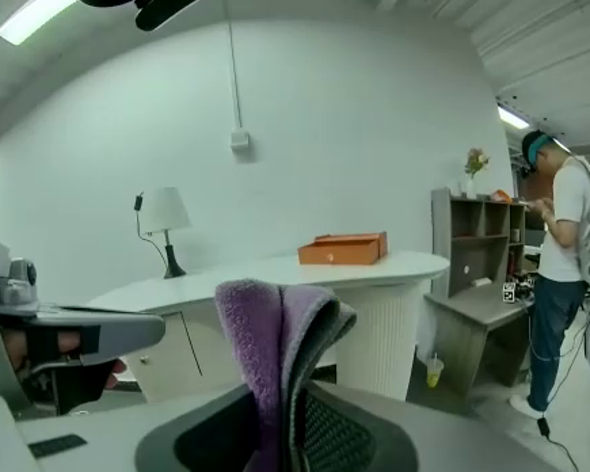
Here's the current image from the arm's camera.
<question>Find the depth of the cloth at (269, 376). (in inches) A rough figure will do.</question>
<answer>I'd estimate 3 inches.</answer>
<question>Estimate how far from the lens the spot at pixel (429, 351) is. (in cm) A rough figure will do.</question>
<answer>Somewhere near 108 centimetres.</answer>
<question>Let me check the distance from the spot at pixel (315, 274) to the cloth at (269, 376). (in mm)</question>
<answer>It comes to 463 millimetres.</answer>
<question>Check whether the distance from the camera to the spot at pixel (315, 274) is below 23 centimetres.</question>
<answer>Nope</answer>
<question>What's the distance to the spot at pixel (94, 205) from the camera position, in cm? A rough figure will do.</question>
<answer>Its depth is about 84 centimetres.</answer>
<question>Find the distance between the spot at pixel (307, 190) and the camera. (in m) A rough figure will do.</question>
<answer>It's roughly 1.00 metres from the lens.</answer>
